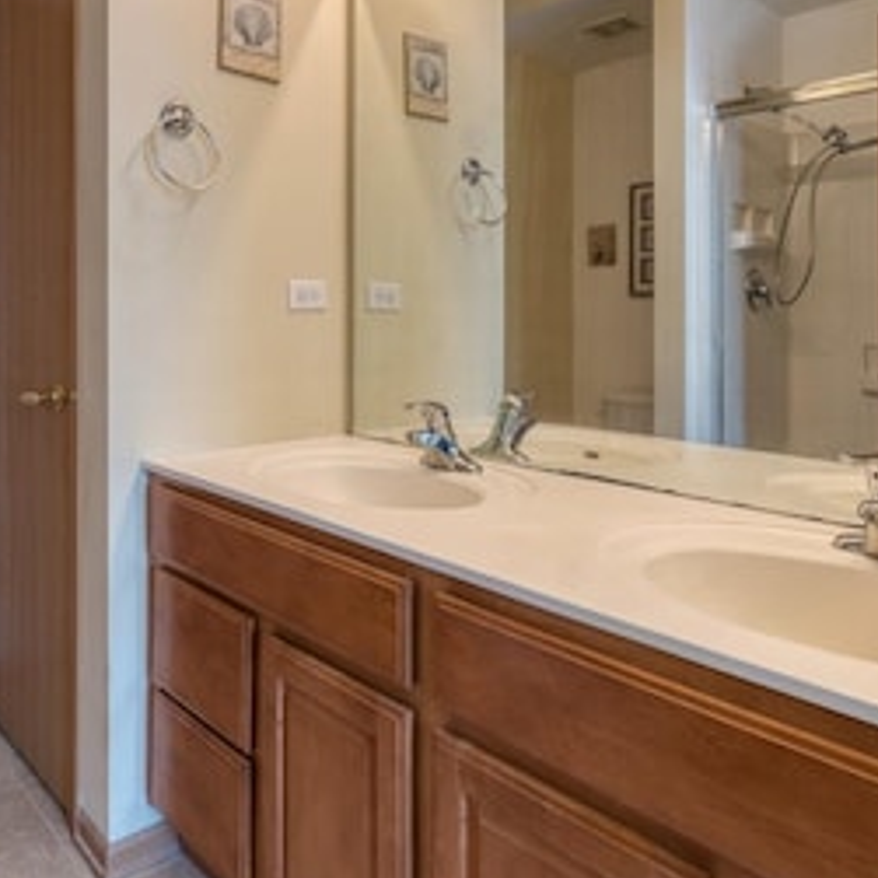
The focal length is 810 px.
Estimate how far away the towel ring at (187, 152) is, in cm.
171.5
